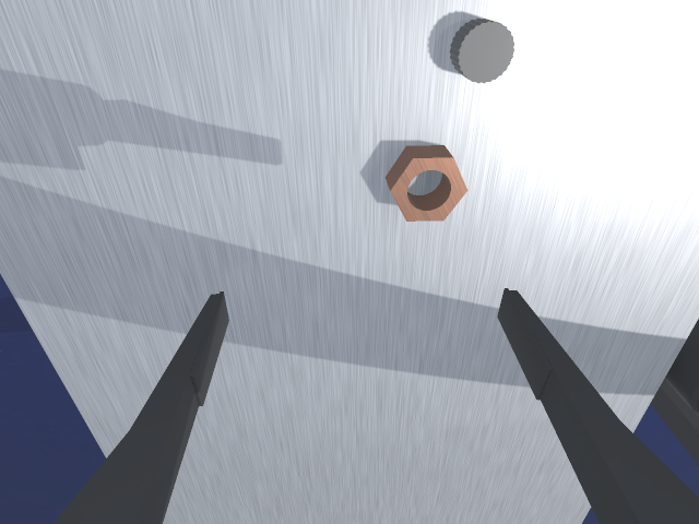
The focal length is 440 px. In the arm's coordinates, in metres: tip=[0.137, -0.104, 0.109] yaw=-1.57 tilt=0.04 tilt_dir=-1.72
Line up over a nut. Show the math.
Nut: pixel (436, 198)
Spot straight below the gripper: (345, 180)
Gap right in the picture ≈ 0.054 m
Gap up in the picture ≈ -0.008 m
Picture right, in the arm's axes = (cos(yaw), sin(yaw)) = (cos(-1.57), sin(-1.57)) = (0.001, -1.000)
Picture up, in the arm's axes = (-sin(yaw), cos(yaw)) = (1.000, 0.001)
Move = gap right * picture right + gap up * picture up = 0.054 * (0.001, -1.000) + (-0.008) * (1.000, 0.001) = (-0.008, -0.054) m
New position = tip + move = (0.137, -0.104) + (-0.008, -0.054) = (0.129, -0.158) m
Length of the move = sqrt((-0.008)^2 + (-0.054)^2) = 0.055 m
Lined up before the move (within 0.02 m)? 0.055 >= 0.02, so no
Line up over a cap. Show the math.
Cap: pixel (482, 50)
Spot straight below the gripper: (345, 180)
Gap right in the picture ≈ 0.065 m
Gap up in the picture ≈ 0.072 m
Picture right, in the arm's axes = (cos(yaw), sin(yaw)) = (cos(-1.57), sin(-1.57)) = (0.001, -1.000)
Picture up, in the arm's axes = (-sin(yaw), cos(yaw)) = (1.000, 0.001)
Move = gap right * picture right + gap up * picture up = 0.065 * (0.001, -1.000) + 0.072 * (1.000, 0.001) = (0.072, -0.065) m
New position = tip + move = (0.137, -0.104) + (0.072, -0.065) = (0.209, -0.169) m
Length of the move = sqrt(0.072^2 + (-0.065)^2) = 0.097 m
Lined up before the move (within 0.02 m)? 0.097 >= 0.02, so no
